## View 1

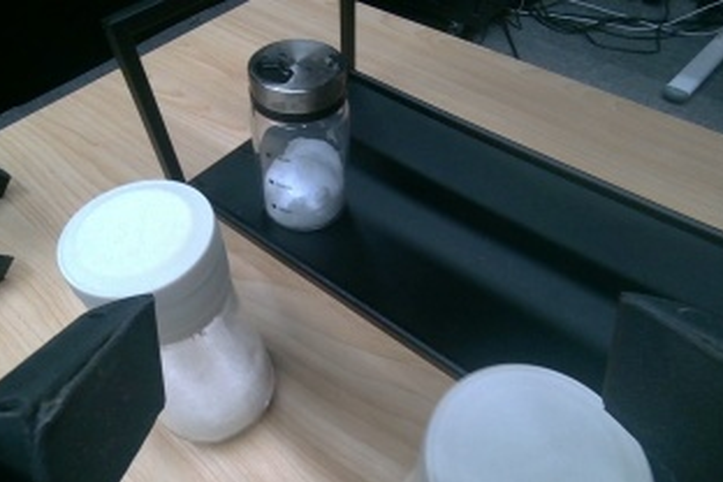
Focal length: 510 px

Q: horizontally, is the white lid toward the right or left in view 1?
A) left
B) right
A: A
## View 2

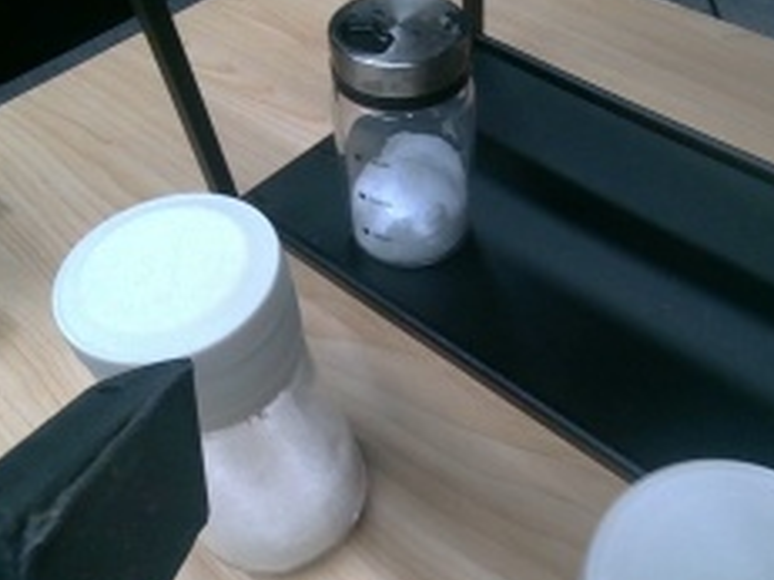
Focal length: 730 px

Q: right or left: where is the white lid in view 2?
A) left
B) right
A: A
